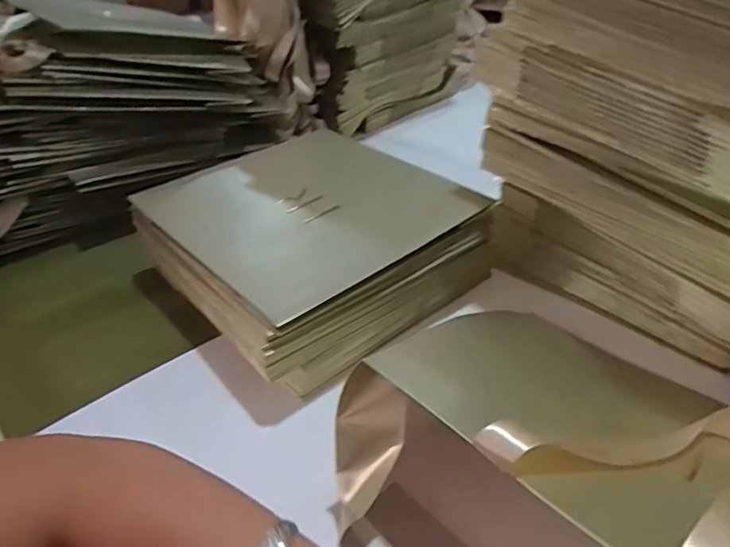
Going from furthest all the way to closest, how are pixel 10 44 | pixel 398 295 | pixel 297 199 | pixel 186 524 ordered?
pixel 10 44, pixel 297 199, pixel 398 295, pixel 186 524

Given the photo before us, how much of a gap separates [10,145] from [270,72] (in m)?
0.394

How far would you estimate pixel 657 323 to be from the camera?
0.565m

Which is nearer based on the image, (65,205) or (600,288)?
(600,288)

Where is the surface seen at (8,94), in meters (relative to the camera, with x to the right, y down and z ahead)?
(-0.425, -0.214, 0.659)

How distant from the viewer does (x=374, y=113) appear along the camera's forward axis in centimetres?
104.7

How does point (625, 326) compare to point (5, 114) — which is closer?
point (625, 326)

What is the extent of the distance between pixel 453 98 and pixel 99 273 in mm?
805

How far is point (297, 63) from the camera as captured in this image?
0.913 meters

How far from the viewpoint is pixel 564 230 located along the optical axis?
610 mm

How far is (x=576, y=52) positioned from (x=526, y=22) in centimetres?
5.9

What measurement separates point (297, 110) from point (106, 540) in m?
0.824

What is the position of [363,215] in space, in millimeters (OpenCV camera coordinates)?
(-1, -62, 596)

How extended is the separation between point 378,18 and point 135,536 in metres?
0.884

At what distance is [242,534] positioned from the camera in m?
0.297

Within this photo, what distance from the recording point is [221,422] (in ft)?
1.972

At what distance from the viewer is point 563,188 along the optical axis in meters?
0.575

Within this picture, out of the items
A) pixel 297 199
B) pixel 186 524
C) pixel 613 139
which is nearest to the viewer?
pixel 186 524

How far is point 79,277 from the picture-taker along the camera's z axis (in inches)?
26.25

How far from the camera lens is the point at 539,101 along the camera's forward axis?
0.519 meters

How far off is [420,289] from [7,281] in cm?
48.8

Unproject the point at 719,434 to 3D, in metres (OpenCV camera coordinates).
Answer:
(0.244, 0.111, 0.381)
